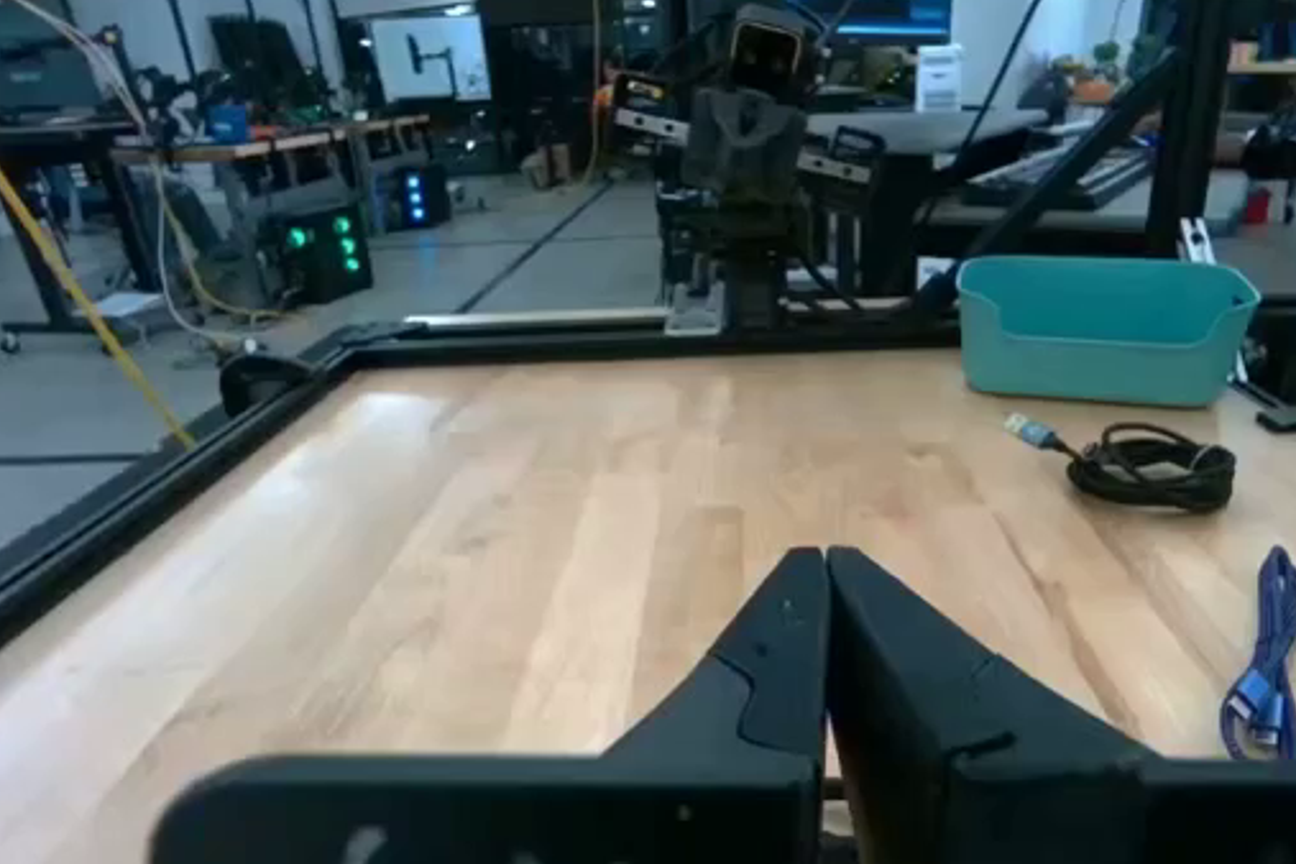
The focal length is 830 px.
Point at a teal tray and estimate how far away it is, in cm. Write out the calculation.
Pixel: (1154, 348)
Edge pixels: (962, 320), (1240, 338)
Apparent size = sqrt((1240 - 962)**2 + (338 - 320)**2) = 279 px
True size ~ 18.4 cm
Distance = focal length * true size / apparent size = 830 * 18.4 / 279 = 54.7 cm
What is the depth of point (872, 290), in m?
1.088
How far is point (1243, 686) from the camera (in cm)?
31.3
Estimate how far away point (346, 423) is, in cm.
62.4
